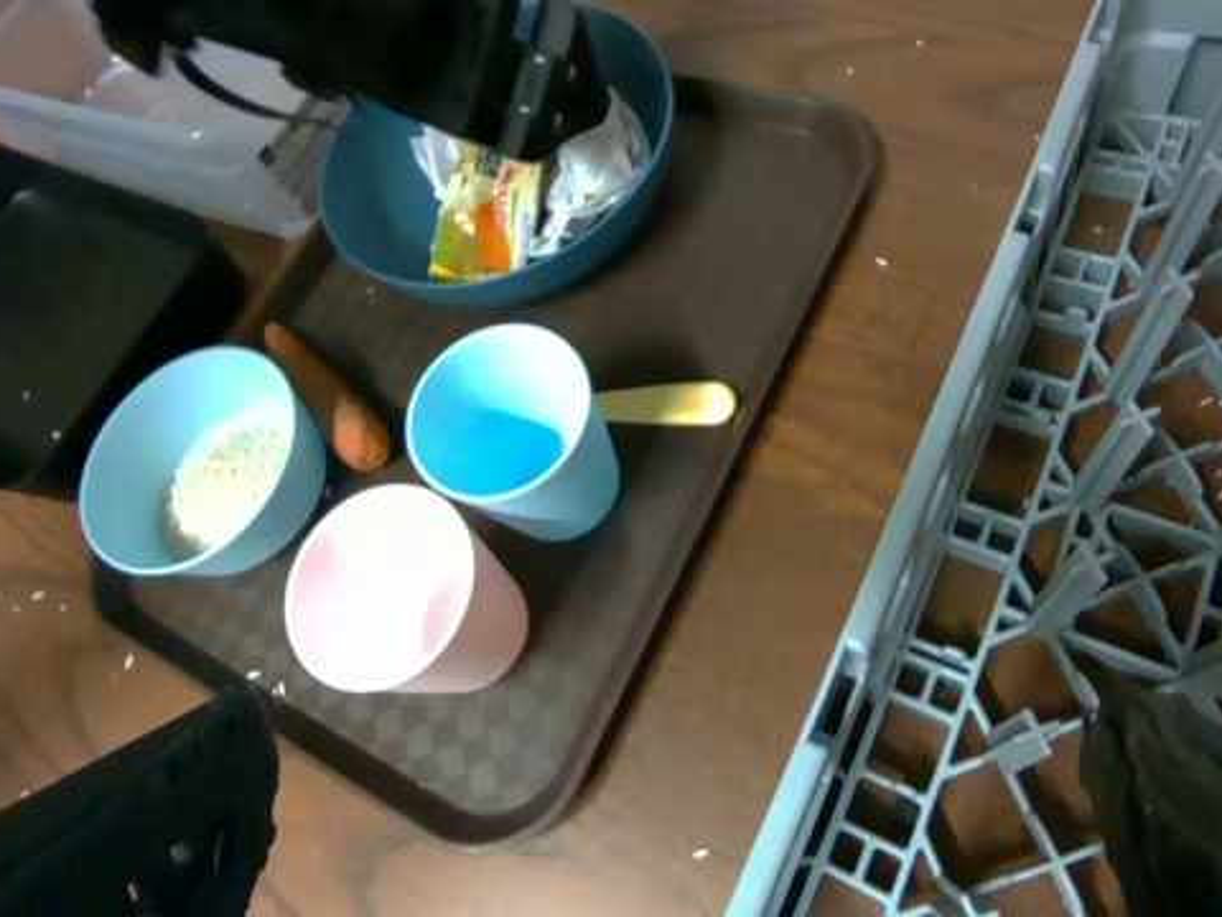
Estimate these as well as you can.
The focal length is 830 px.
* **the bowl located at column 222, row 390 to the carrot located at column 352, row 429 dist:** 8 cm
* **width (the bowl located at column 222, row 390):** 12 cm
